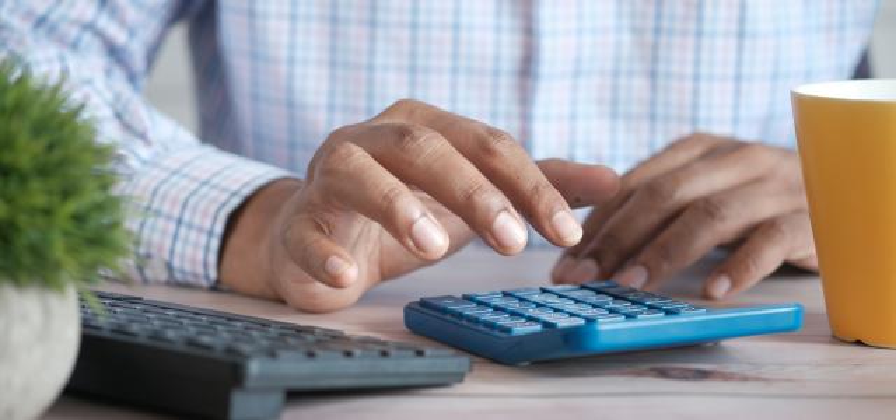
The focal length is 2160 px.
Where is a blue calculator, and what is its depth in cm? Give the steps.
Location: (584, 321)
Edge pixels: (405, 324), (800, 321)
Size in the image = √((800 - 405)² + (324 - 321)²) = 395 px
Physical size ≈ 15.3 cm
Distance from the camera = focal length · physical size / size in the image = 2160 · 15.3 / 395 = 83.7 cm
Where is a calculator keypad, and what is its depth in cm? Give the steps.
Location: (560, 307)
Edge pixels: (423, 304), (706, 310)
Size in the image = √((706 - 423)² + (310 - 304)²) = 283 px
Physical size ≈ 11.3 cm
Distance from the camera = focal length · physical size / size in the image = 2160 · 11.3 / 283 = 86.2 cm
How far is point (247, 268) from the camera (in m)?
1.012
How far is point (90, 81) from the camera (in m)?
1.208
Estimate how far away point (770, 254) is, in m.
1.018
